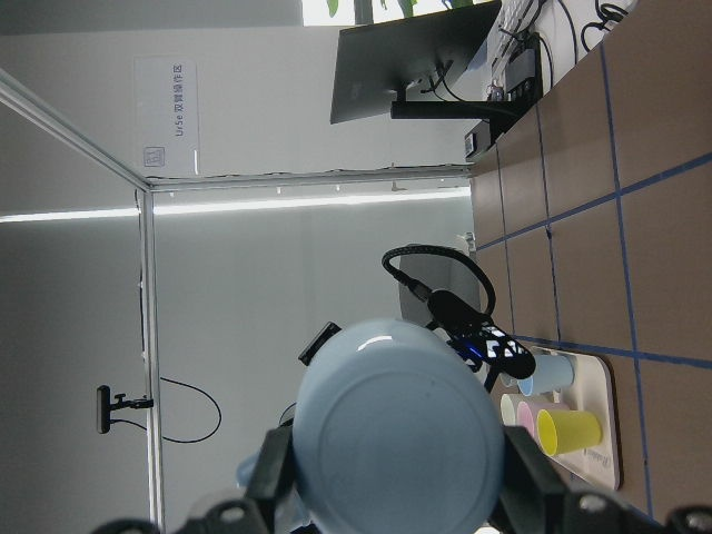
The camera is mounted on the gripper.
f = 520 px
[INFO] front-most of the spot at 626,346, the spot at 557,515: the spot at 557,515
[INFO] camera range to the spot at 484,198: 137.6 cm
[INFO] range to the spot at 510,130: 117.0 cm
